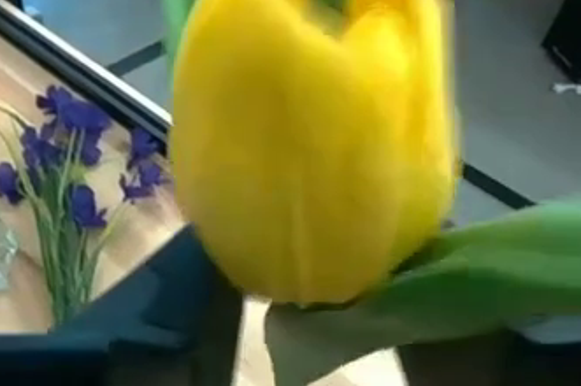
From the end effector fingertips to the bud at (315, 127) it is 5 centimetres.
